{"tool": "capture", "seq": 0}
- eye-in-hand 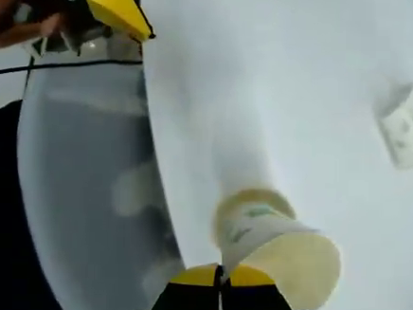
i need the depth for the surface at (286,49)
24 cm
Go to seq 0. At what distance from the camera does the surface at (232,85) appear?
26 cm
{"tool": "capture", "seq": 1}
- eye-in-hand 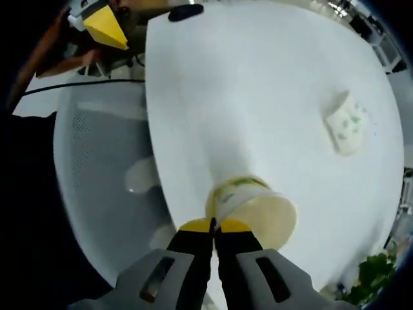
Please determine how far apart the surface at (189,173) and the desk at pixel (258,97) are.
18 cm
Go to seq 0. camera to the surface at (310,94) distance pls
24 cm
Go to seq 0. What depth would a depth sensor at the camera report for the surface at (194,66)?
27 cm
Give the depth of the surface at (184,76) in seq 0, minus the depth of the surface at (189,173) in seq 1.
5 cm
